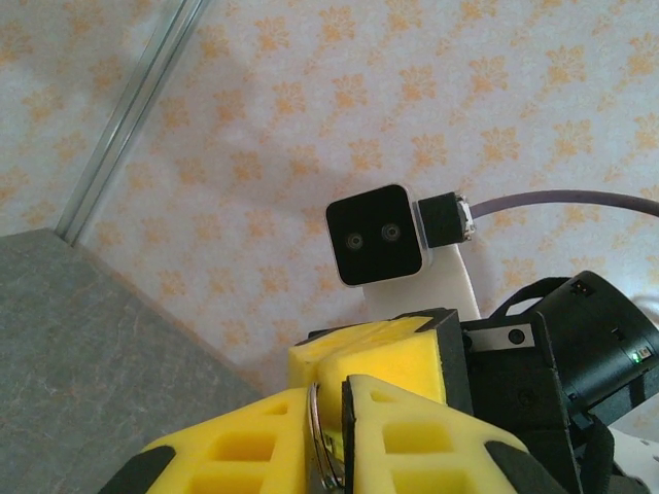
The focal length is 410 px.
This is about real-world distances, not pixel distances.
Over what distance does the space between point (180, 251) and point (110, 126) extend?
23.3 cm

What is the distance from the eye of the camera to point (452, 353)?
12.9cm

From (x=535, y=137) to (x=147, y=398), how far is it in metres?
0.64

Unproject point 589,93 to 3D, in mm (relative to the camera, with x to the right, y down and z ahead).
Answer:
(353, -207, 535)

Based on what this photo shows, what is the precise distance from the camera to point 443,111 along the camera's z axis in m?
0.58

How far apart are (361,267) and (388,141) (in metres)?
0.45

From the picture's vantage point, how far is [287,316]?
68.5cm

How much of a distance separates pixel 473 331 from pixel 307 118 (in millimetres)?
520

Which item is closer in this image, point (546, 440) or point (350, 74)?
point (546, 440)

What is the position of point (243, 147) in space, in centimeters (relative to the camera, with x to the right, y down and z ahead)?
(-13.0, -16.1, 65.1)

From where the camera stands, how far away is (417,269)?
0.18m

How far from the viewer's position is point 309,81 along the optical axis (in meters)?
0.61

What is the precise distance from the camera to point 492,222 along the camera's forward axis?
0.60 m

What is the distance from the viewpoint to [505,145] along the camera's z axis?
1.869 ft

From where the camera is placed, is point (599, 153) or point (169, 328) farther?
point (169, 328)

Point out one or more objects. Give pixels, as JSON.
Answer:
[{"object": "keyring", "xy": [314, 425]}]

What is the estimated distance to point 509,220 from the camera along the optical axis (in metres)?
0.59

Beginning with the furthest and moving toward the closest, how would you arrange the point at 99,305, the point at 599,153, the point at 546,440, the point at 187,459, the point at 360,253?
1. the point at 99,305
2. the point at 599,153
3. the point at 360,253
4. the point at 546,440
5. the point at 187,459
